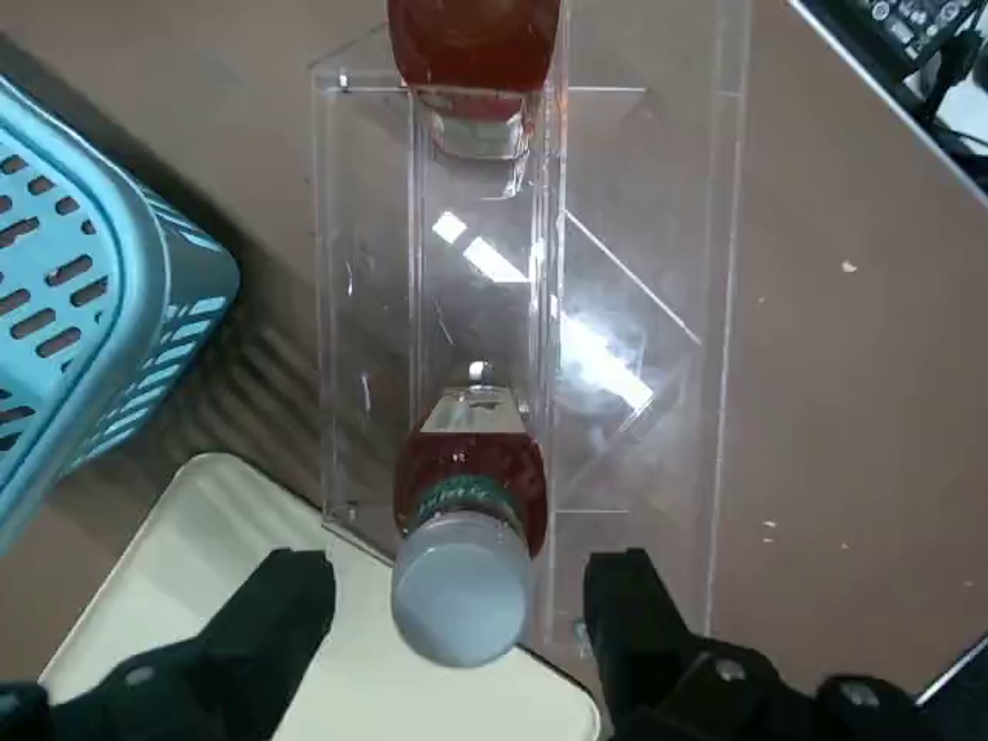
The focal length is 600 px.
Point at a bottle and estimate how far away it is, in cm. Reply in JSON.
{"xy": [474, 57], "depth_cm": 20.2}
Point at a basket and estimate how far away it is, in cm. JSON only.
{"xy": [115, 289], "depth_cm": 25.0}
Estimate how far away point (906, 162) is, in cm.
42.0
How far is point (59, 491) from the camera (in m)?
0.447
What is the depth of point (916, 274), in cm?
43.0
